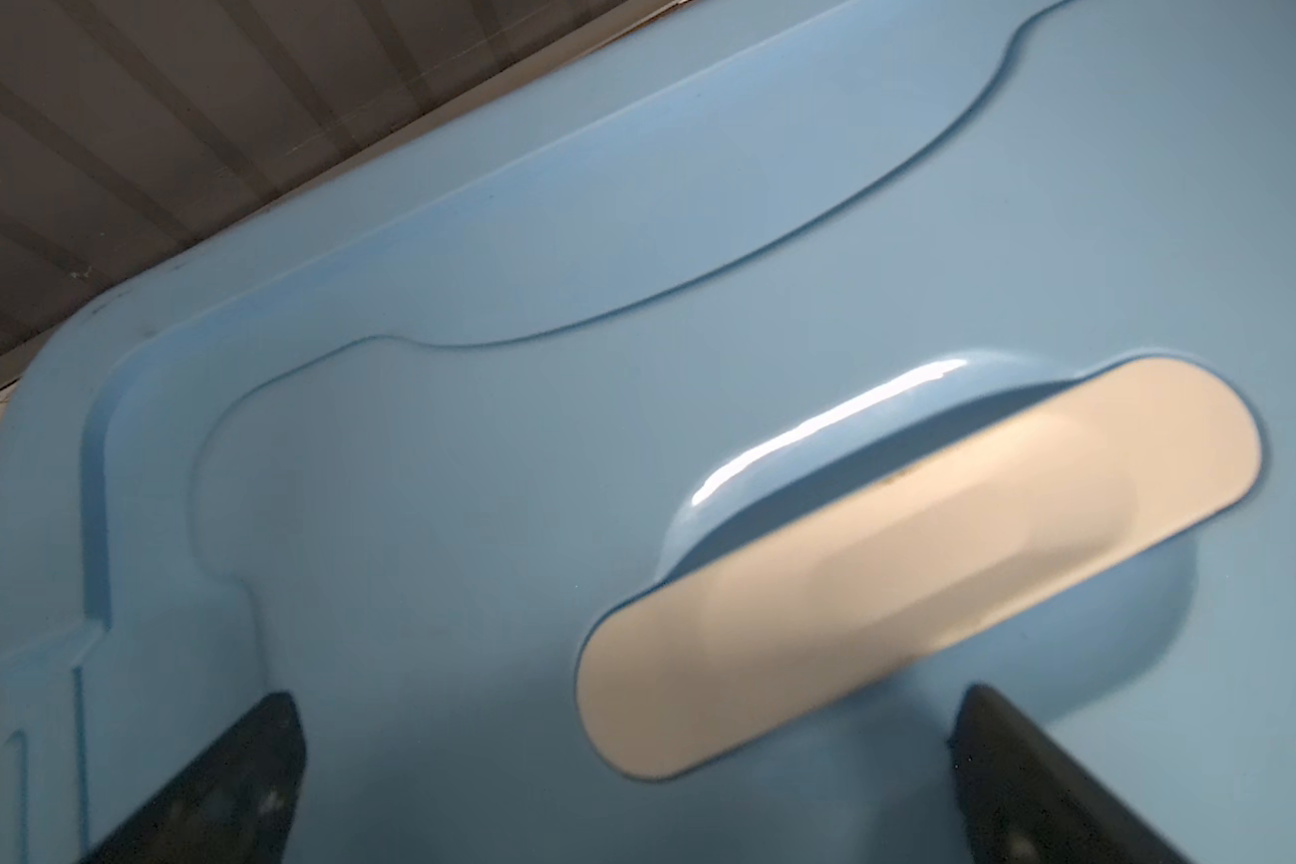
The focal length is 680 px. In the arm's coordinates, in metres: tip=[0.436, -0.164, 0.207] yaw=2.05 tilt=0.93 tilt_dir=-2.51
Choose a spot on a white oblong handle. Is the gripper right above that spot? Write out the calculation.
White oblong handle: at (1095, 475)
Where the gripper would land: (635, 730)
Offset right in the picture ≈ 0.075 m
Offset up in the picture ≈ 0.033 m
Picture right, in the arm's axes = (cos(yaw), sin(yaw)) = (cos(2.05), sin(2.05)) = (-0.461, 0.887)
Picture up, in the arm's axes = (-sin(yaw), cos(yaw)) = (-0.887, -0.461)
Move = offset right × picture right + offset up × picture up = 0.075 × (-0.461, 0.887) + 0.033 × (-0.887, -0.461) = (-0.064, 0.051) m
New position = tip + move = (0.436, -0.164) + (-0.064, 0.051) = (0.372, -0.113) m
Length of the move = √((-0.064)² + 0.051²) = 0.082 m
Lined up (within 0.02 m)? 0.082 ≥ 0.02, so no
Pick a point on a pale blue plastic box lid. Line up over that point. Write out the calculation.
Pale blue plastic box lid: at (1176, 98)
Where the gripper would land: (635, 730)
Offset right in the picture ≈ 0.108 m
Offset up in the picture ≈ 0.101 m
Picture right, in the arm's axes = (cos(yaw), sin(yaw)) = (cos(2.05), sin(2.05)) = (-0.461, 0.887)
Picture up, in the arm's axes = (-sin(yaw), cos(yaw)) = (-0.887, -0.461)
Move = offset right × picture right + offset up × picture up = 0.108 × (-0.461, 0.887) + 0.101 × (-0.887, -0.461) = (-0.139, 0.049) m
New position = tip + move = (0.436, -0.164) + (-0.139, 0.049) = (0.297, -0.115) m
Length of the move = √((-0.139)² + 0.049²) = 0.147 m
Already lined up (within 0.02 m)? 0.147 ≥ 0.02, so no
